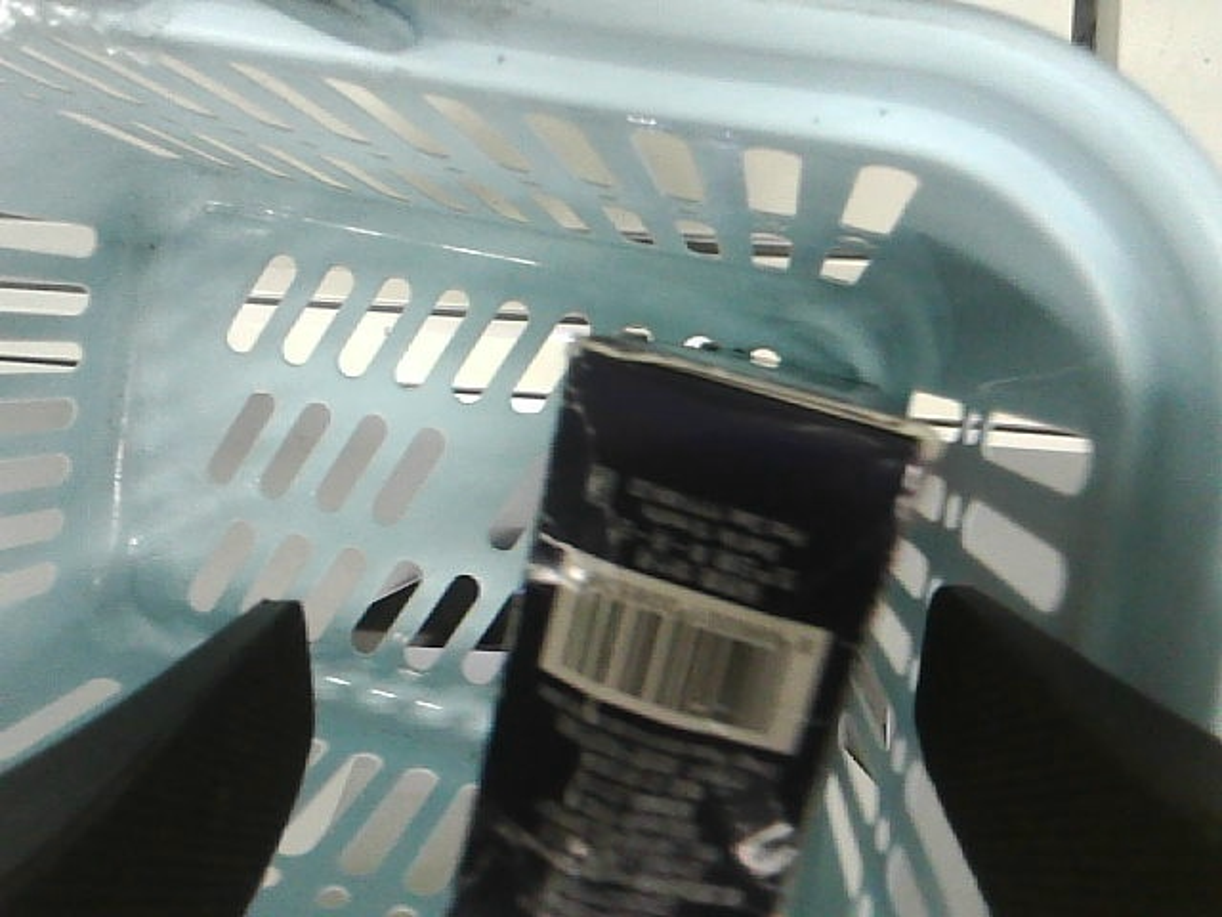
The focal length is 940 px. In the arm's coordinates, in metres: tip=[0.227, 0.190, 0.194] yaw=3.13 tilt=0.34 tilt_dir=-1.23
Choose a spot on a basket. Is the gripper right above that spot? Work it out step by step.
Basket: pixel (312, 237)
Where the gripper would land: (610, 665)
Gap right in the image ≈ -0.102 m
Gap up in the image ≈ 0.076 m
Image right, in the arm's axes = (cos(yaw), sin(yaw)) = (cos(3.13), sin(3.13)) = (-1.000, 0.012)
Image up, in the arm's axes = (-sin(yaw), cos(yaw)) = (-0.012, -1.000)
Move = gap right × image right + gap up × image up = -0.102 × (-1.000, 0.012) + 0.076 × (-0.012, -1.000) = (0.101, -0.077) m
Goal = tip + move = (0.227, 0.190) + (0.101, -0.077) = (0.328, 0.113) m
Distance to move = √(0.101² + (-0.077)²) = 0.127 m
Lined up (within 0.02 m)? 0.127 ≥ 0.02, so no
